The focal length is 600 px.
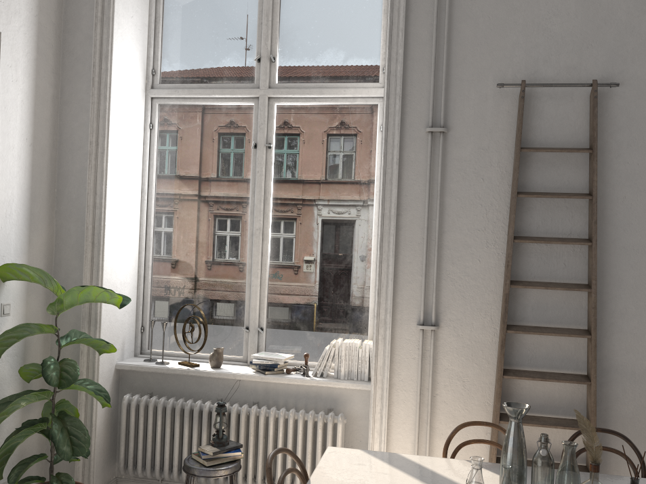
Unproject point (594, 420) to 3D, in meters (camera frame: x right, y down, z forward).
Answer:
(1.49, 0.98, 3.25)

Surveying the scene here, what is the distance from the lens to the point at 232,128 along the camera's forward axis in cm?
433

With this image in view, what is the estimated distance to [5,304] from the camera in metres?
3.57

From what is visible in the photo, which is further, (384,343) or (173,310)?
(173,310)

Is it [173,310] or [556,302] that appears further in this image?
[173,310]

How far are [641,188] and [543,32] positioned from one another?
105 centimetres

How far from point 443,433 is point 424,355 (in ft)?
1.54

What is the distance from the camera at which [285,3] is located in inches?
169

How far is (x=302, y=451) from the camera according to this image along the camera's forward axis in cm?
381

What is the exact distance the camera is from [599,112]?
3.39m

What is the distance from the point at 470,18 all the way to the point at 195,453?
3028 millimetres

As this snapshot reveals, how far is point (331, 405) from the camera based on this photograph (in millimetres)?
3914

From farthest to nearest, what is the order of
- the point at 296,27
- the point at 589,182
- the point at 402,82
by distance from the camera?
the point at 296,27, the point at 402,82, the point at 589,182

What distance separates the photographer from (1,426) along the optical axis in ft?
11.8

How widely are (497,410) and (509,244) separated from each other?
936 mm

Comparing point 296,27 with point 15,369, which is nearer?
point 15,369

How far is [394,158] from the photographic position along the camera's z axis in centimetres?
357

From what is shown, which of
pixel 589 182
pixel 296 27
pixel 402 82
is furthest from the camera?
pixel 296 27

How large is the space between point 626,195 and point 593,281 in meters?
0.53

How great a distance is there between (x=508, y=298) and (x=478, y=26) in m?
1.59

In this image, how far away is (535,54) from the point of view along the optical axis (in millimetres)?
3464

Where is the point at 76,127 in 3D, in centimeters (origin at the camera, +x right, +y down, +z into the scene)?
(-162, -75, 400)

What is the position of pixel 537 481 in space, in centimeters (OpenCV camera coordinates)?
(85, 95, 235)
